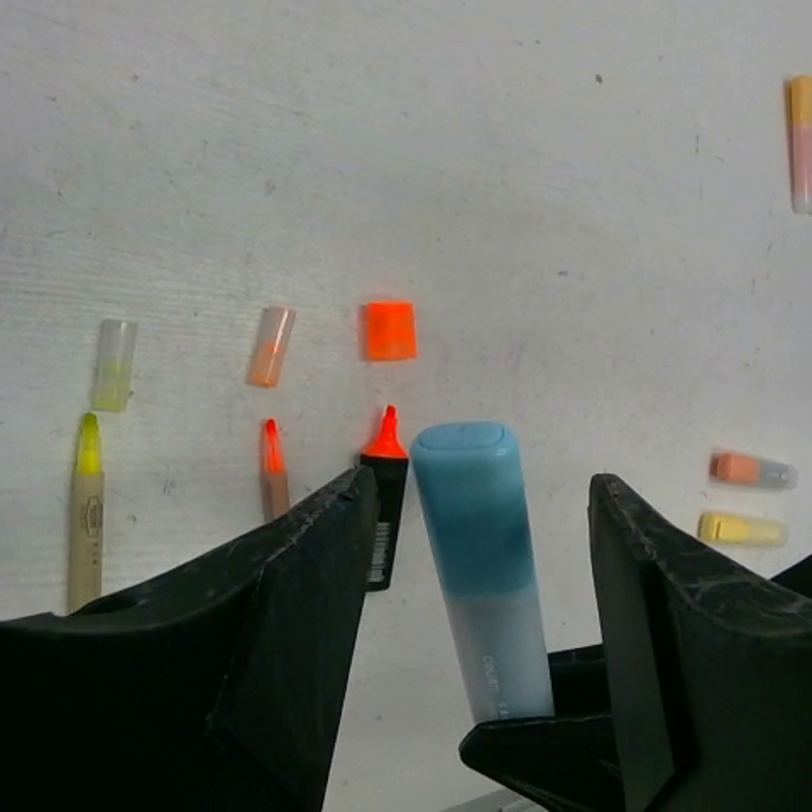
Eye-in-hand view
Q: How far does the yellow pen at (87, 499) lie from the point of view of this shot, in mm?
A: 275
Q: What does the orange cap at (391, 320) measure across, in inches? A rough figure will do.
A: 1
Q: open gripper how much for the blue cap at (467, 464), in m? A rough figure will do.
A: 0.02
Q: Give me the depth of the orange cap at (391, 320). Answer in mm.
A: 355
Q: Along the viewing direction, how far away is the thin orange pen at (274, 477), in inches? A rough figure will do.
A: 13
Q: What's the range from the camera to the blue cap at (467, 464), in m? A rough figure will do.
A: 0.14
